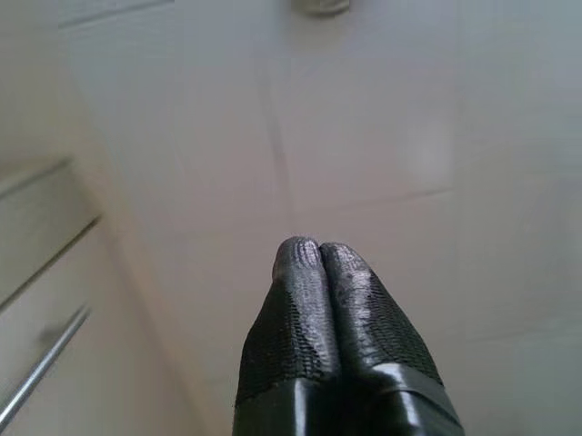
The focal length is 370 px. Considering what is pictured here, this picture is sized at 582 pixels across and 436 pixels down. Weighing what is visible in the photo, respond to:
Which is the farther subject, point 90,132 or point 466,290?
point 466,290

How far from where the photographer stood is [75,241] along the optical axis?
37.9 cm

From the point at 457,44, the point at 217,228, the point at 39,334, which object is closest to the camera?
the point at 39,334

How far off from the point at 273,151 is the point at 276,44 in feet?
0.355

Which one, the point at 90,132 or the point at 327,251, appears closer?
the point at 327,251

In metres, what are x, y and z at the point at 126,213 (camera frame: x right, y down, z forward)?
(-0.202, -0.005, 0.450)

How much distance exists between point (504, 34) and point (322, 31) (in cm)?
18.0

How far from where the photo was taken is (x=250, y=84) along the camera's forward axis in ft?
1.241

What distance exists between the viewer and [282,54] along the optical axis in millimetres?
364

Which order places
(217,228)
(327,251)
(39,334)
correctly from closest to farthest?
(327,251), (39,334), (217,228)

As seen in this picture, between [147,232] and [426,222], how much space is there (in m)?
0.348

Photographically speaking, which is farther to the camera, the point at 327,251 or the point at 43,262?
the point at 43,262

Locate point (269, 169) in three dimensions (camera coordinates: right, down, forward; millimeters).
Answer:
(-25, -54, 420)

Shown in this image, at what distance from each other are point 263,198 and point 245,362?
37.7 centimetres

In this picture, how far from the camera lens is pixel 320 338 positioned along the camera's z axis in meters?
0.059

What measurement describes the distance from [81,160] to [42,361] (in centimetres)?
22.7

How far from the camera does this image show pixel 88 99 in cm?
39.1

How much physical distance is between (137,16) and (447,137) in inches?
13.45

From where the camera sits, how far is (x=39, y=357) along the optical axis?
30.3 cm

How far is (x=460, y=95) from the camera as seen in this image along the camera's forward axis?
1.263 ft

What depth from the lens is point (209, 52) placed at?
1.199 ft

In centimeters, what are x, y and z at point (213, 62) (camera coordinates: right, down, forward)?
(-7.9, -15.6, 36.9)

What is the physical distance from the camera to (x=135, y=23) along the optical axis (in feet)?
1.169
